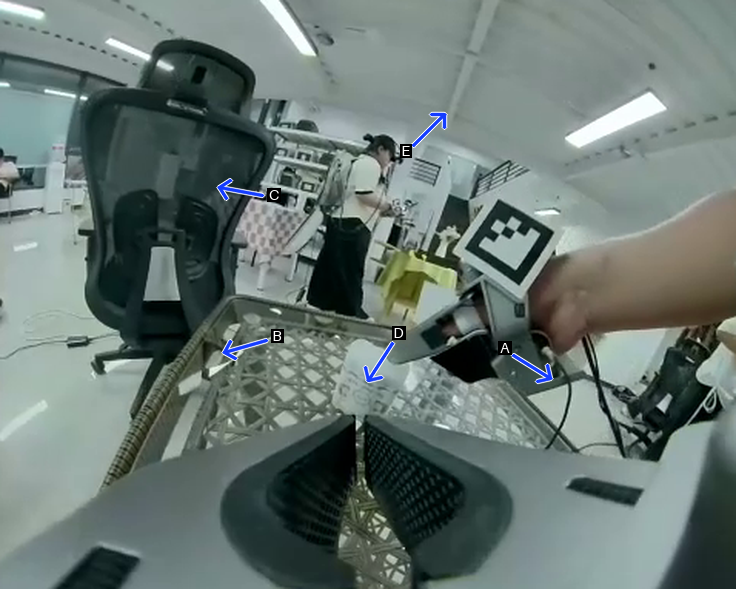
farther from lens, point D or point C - point C
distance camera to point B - 29.6cm
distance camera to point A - 15.6cm
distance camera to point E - 293.9cm
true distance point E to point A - 406.9cm
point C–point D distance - 65.9cm
